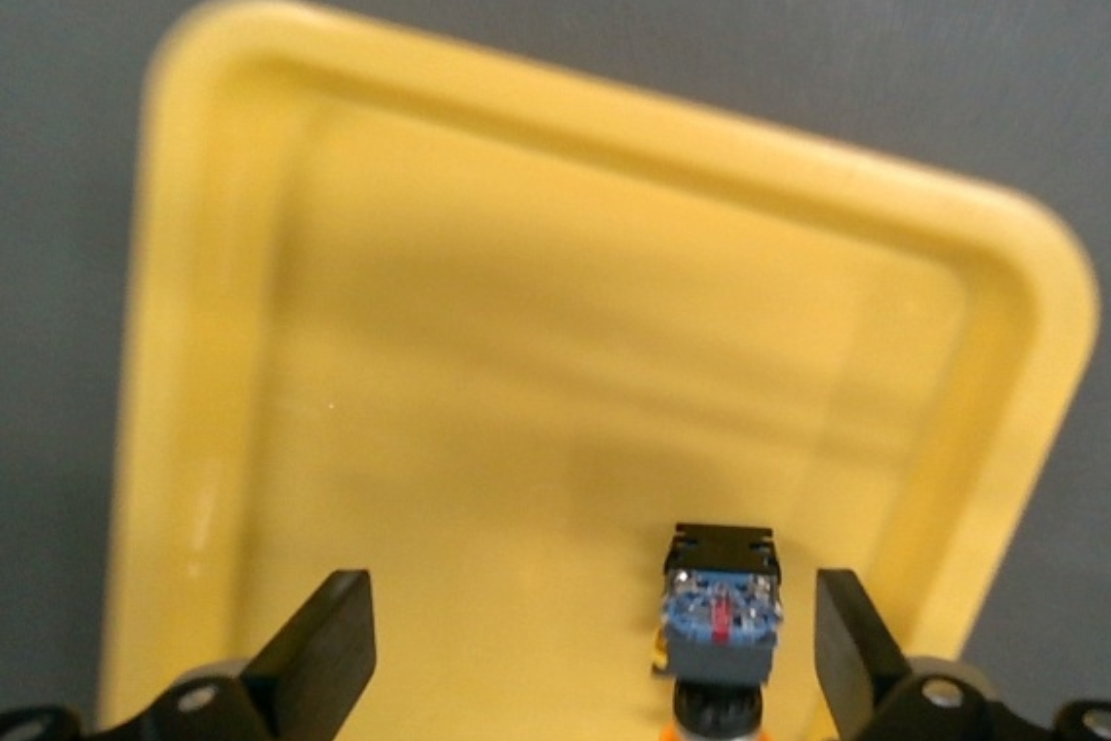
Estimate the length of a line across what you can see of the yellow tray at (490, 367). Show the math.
Actual size ≈ 26.8 cm
Edge pixels: (125, 350), (992, 576)
Apparent size = sqrt((992 - 125)^2 + (576 - 350)^2) = 896 px
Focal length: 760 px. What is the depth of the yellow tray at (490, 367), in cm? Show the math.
Depth = focal length * actual size / apparent size = 760 * 26.8 / 896 = 22.7 cm
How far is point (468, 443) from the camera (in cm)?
25.5
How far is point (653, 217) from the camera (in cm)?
23.0
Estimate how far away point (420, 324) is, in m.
0.248
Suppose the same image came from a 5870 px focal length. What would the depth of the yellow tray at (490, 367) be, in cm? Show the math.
Depth = focal length * actual size / apparent size = 5870 * 26.8 / 896 = 175.6 cm
